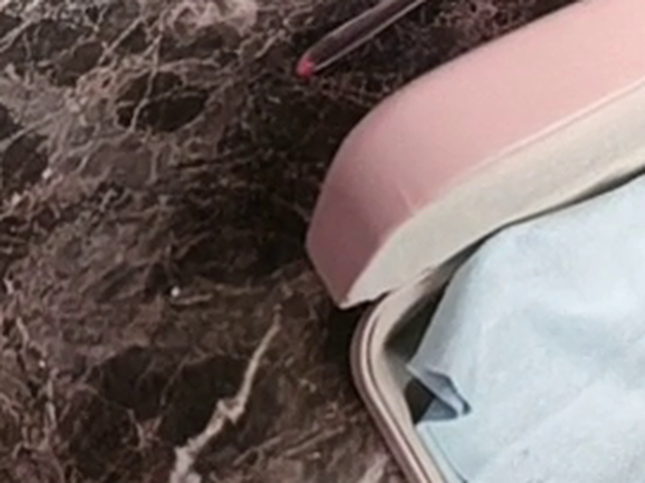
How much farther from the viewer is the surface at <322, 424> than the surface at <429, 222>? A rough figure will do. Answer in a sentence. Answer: From the camera, the surface at <322, 424> is more distant than the surface at <429, 222> by 6 cm.
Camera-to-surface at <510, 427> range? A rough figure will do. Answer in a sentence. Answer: Seen from the camera, the surface at <510, 427> lies at a depth of 16 cm.
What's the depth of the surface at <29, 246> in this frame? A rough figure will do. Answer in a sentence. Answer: The surface at <29, 246> lies at roughly 16 cm from the camera.
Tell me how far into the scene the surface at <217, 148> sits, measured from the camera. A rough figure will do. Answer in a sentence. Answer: In this image, the depth of the surface at <217, 148> is roughly 18 cm.
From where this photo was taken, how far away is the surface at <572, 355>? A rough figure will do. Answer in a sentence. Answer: Along the camera's viewing axis, the surface at <572, 355> is 17 cm out.
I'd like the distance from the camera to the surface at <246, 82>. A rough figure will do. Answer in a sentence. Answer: The estimated depth of the surface at <246, 82> from the camera is 18 cm.
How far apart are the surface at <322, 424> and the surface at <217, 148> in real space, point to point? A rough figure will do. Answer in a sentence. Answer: The direct distance between the surface at <322, 424> and the surface at <217, 148> works out to 6 cm.
